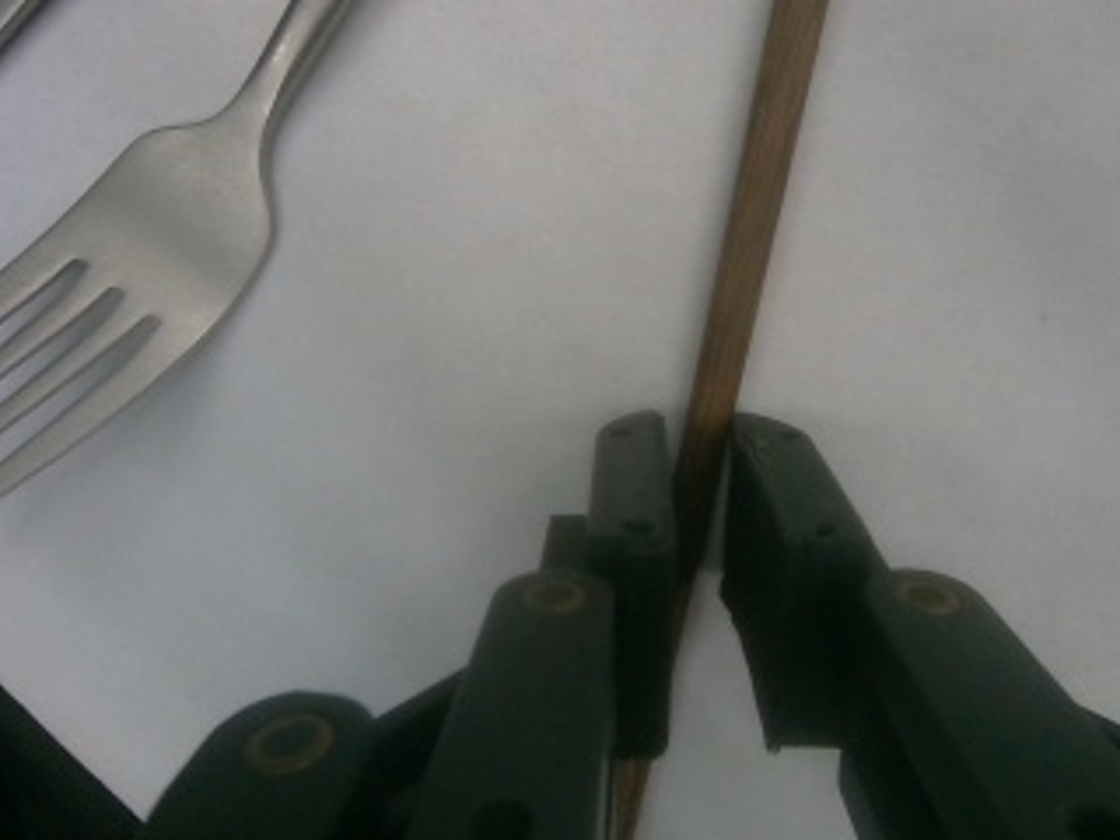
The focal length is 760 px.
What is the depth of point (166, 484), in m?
0.110
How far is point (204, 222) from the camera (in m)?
0.101
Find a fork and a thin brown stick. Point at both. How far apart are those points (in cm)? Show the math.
Fork: pixel (124, 285), depth ≈ 10.2 cm
Thin brown stick: pixel (726, 341), depth ≈ 10.4 cm
Difference across the image ≈ 8.2 cm
Depth difference = 10.4 - 10.2 = 0.2 cm
Total distance = √(difference across the image² + depth difference²) = √(8.2² + 0.2²) = 8.2 cm
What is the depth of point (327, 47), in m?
0.098
